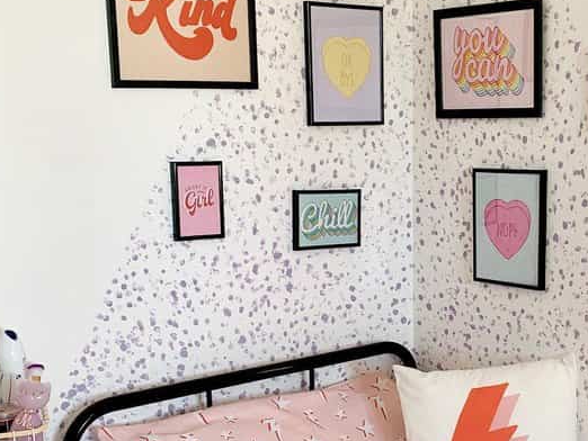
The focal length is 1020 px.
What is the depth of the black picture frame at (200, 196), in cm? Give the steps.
Edges: (196, 161), (199, 240)
Physical size ≈ 18.4 cm
Size in pixels = sqrt((199 - 196)^2 + (240 - 161)^2) = 79 px
Depth = focal length * physical size / size in pixels = 1020 * 18.4 / 79 = 237.6 cm
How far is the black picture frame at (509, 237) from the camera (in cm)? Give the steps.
Edges: (509, 168), (509, 287)
Physical size ≈ 29.3 cm
Size in pixels = 287 - 168 = 119 px
Depth = focal length * physical size / size in pixels = 1020 * 29.3 / 119 = 251.1 cm
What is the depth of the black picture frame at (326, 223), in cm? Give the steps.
Edges: (292, 220), (361, 220)
Physical size ≈ 18.0 cm
Size in pixels = 361 - 292 = 69 px
Depth = focal length * physical size / size in pixels = 1020 * 18.0 / 69 = 266.1 cm
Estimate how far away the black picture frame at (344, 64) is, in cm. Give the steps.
Edges: (341, 3), (343, 126)
Physical size ≈ 31.4 cm
Size in pixels = sqrt((343 - 341)^2 + (126 - 3)^2) = 123 px
Depth = focal length * physical size / size in pixels = 1020 * 31.4 / 123 = 260.4 cm
